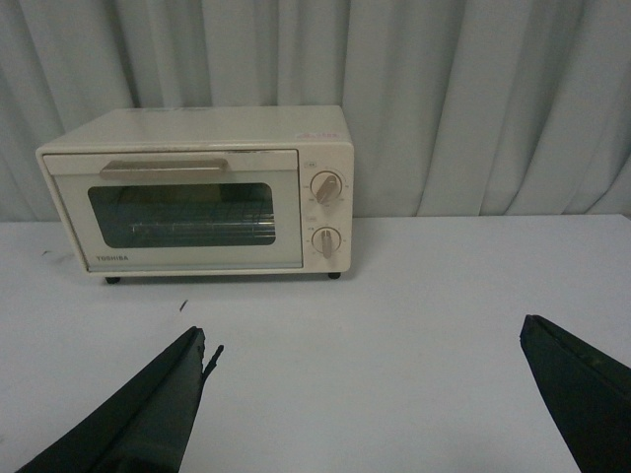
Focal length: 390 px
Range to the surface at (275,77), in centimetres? 55.7 centimetres
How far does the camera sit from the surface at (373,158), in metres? 0.619 metres
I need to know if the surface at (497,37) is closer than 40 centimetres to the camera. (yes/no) No
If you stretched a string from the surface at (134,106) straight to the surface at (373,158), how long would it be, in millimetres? 370 millimetres
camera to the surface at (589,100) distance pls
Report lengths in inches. 22.5 inches
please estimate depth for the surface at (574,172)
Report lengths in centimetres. 63.0 centimetres
